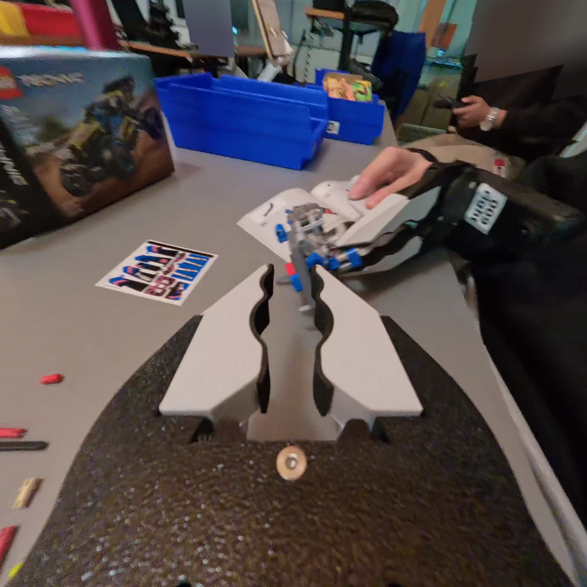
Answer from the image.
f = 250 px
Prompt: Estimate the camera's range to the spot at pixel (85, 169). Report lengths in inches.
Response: Close to 11.1 in.

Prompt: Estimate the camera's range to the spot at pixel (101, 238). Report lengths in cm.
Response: Close to 27.8 cm.

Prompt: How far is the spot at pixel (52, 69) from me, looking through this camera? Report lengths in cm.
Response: I'd say 23.2 cm.

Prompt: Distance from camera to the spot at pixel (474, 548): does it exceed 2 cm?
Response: yes

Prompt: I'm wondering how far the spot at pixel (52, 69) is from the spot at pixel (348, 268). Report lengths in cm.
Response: About 33.3 cm, straight-line.

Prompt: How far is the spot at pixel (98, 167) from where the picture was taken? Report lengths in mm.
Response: Looks like 294 mm.

